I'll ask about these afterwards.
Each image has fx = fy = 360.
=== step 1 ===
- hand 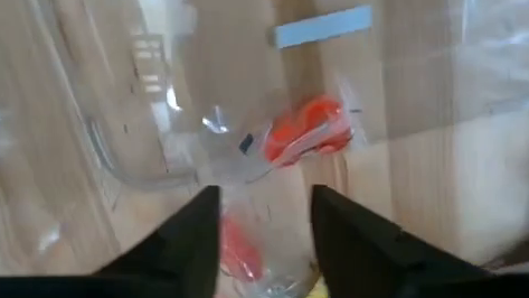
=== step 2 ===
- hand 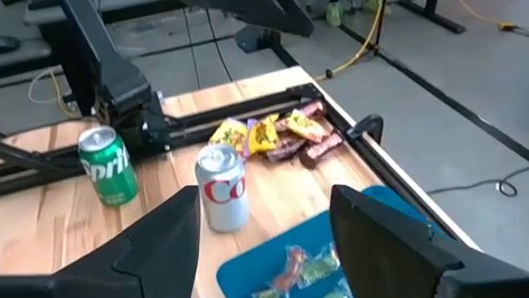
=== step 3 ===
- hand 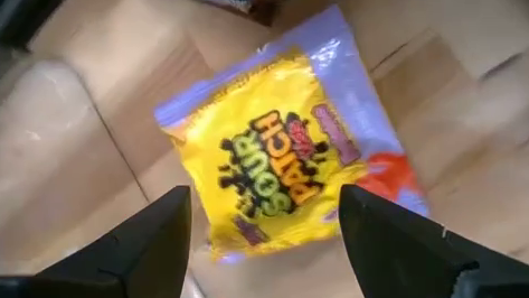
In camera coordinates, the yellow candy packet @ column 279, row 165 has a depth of 5.6 inches.
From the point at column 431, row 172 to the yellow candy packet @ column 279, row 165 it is 2.1 inches.
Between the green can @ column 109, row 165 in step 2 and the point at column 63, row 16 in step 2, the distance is 22.2 inches.
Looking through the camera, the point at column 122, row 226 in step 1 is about 7.3 inches away.
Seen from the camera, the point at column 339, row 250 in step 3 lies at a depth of 5.8 inches.
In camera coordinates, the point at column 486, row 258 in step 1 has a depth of 8.8 inches.
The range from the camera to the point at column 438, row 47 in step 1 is 6.7 inches.
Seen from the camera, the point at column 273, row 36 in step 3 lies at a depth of 5.6 inches.
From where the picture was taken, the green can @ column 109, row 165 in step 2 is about 19.9 inches away.
